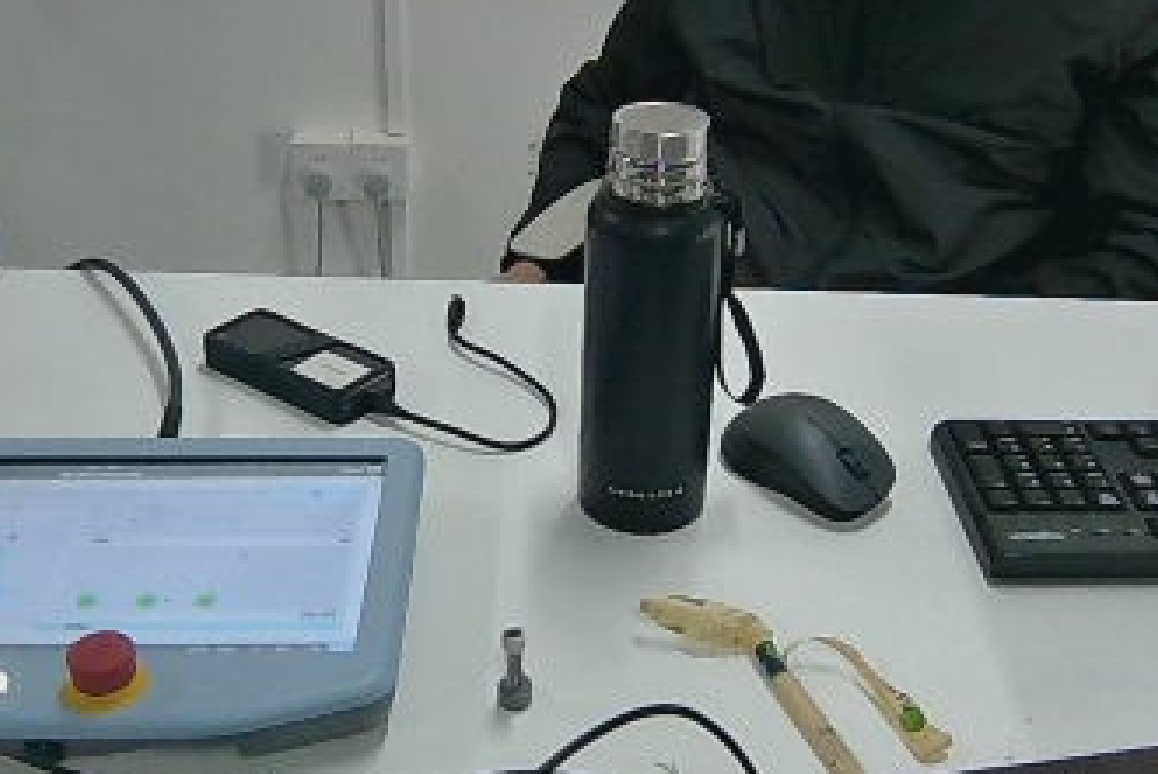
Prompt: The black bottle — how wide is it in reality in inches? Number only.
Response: 2.7

